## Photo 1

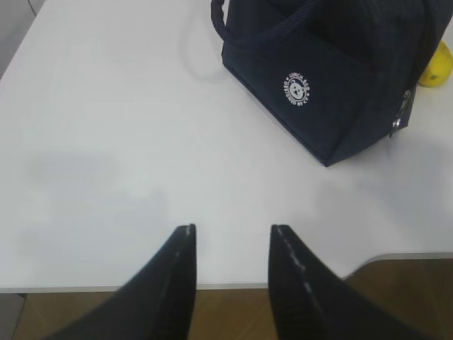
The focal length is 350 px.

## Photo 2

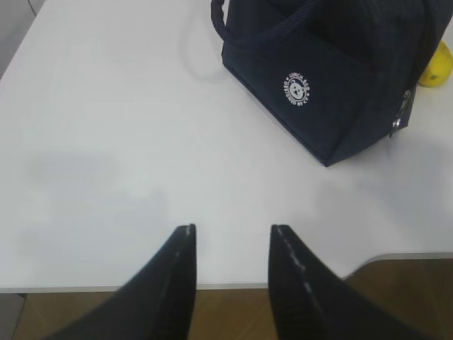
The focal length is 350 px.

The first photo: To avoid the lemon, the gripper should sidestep left.
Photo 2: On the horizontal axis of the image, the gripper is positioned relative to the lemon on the left.
